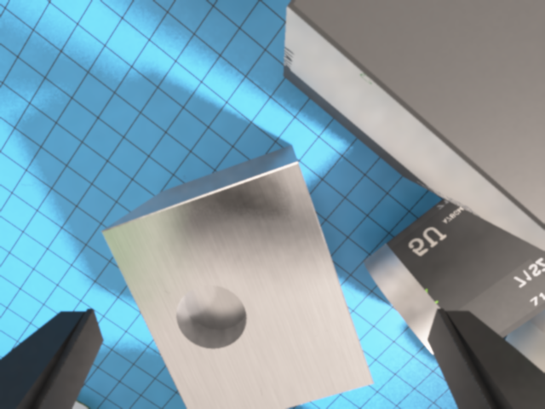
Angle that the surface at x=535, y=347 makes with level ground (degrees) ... 75°
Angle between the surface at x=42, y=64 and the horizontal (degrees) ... 0°
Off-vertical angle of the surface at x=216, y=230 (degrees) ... 90°
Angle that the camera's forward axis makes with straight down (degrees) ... 14°
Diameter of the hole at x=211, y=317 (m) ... 0.028m
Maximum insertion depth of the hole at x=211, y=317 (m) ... 0.014m
